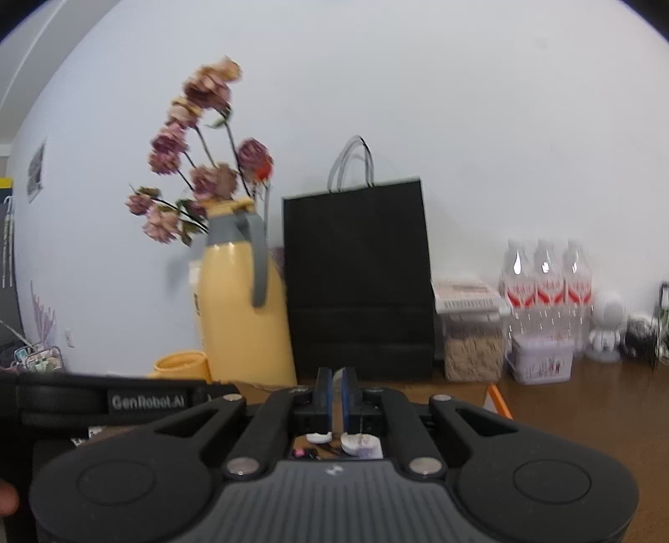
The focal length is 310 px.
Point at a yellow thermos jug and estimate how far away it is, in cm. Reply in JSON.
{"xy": [240, 289], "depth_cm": 42.1}
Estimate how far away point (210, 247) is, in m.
0.441
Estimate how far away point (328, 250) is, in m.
0.524
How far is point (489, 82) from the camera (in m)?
0.454
